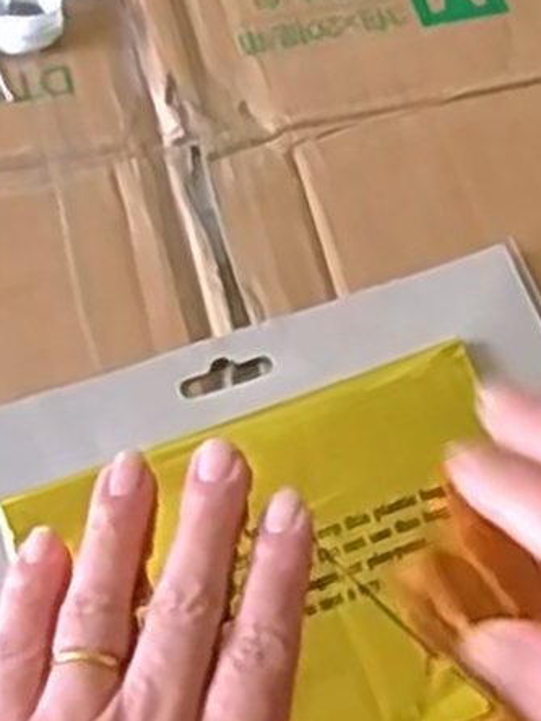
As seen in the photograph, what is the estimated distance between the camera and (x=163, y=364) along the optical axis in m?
0.388

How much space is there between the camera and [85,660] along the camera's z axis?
0.327 metres

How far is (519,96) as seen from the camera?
0.436m

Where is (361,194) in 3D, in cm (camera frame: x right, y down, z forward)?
(3.0, -5.4, 41.6)

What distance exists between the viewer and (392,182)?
0.419 meters

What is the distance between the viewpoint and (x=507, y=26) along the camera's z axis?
17.69 inches

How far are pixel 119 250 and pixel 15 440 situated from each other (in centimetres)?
7.1

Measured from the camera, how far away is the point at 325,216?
1.354ft

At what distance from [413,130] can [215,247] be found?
8.0cm

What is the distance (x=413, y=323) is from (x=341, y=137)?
76 millimetres

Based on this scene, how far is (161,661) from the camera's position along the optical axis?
325 mm

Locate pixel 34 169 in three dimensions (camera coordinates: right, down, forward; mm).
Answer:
(-76, -62, 420)

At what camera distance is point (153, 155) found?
1.391ft

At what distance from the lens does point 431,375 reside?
38.0cm

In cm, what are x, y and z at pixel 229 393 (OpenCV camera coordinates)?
(-1.2, 1.0, 37.9)
